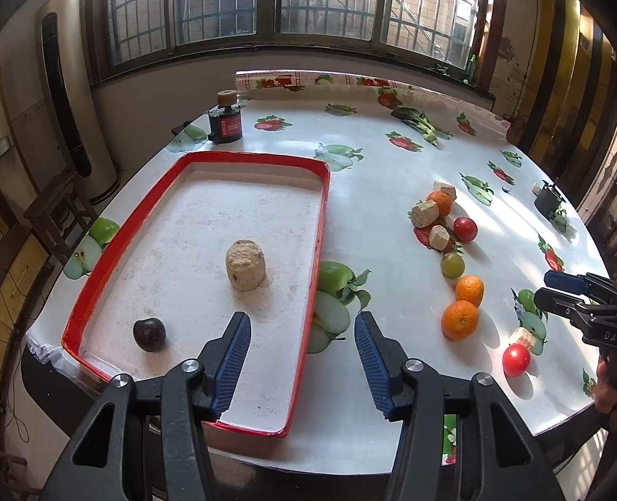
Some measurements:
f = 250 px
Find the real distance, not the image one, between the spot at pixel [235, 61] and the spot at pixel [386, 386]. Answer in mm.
~1590 mm
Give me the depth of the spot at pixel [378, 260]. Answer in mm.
~248 mm
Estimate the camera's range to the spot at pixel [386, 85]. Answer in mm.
~517 mm
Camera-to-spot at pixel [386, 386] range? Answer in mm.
~70 mm
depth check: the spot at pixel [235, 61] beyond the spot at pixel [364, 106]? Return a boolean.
true
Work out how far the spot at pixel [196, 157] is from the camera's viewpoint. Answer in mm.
~315 mm
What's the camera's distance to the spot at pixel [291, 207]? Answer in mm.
~286 mm
